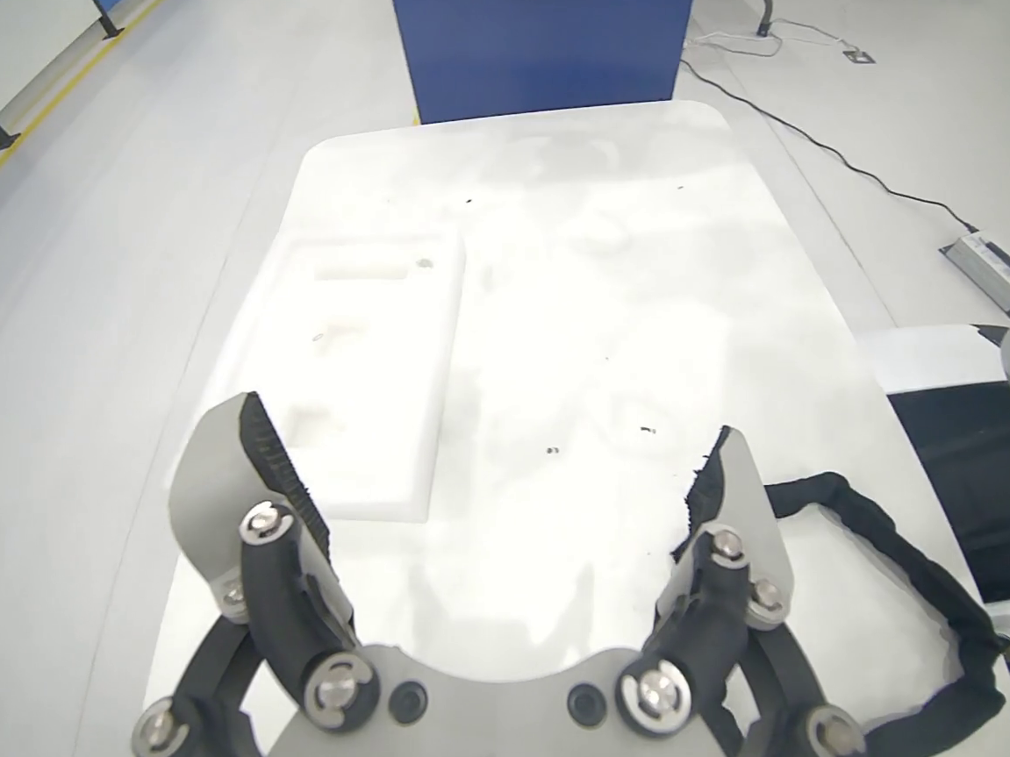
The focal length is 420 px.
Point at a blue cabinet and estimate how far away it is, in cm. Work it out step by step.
Location: (538, 19)
Edge pixels: (399, 30), (685, 30)
Apparent span = 685 − 399 = 286 px
Physical span ≈ 40.2 cm
Depth = focal length × physical span / apparent span = 420 × 40.2 / 286 = 59.0 cm
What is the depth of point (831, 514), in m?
0.300
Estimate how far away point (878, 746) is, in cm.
21.9
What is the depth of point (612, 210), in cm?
48.6
